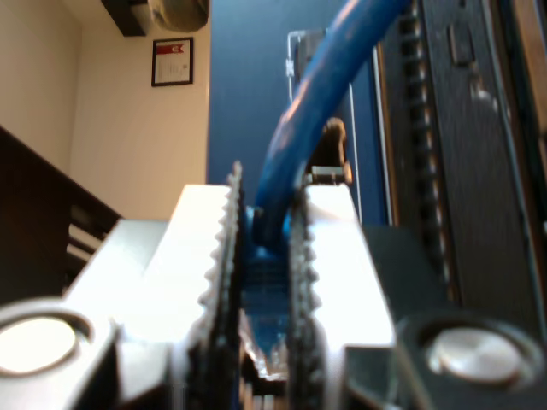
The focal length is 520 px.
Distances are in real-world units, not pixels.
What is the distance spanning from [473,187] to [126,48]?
5340mm

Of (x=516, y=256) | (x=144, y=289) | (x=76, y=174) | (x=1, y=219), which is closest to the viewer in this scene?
(x=144, y=289)

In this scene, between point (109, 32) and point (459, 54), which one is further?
point (109, 32)

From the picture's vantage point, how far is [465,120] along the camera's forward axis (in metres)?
0.13

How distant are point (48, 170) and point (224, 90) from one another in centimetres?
29.7

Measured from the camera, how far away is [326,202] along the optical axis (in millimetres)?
101

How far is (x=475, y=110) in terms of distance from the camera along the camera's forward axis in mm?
135

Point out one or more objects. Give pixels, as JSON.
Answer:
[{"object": "cable", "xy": [299, 128]}]

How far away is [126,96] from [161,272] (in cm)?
489.1

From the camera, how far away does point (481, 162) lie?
130mm

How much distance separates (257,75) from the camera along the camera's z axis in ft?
0.53

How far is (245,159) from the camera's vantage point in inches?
5.91

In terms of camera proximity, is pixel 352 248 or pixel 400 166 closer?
pixel 352 248

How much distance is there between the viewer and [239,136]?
153mm

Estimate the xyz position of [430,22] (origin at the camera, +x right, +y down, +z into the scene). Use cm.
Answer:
(4.2, -5.0, 14.5)

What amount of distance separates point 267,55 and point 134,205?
4.12 metres

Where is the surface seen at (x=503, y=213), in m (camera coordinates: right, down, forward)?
(0.054, 0.003, 0.126)

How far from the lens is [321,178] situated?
13.6 centimetres
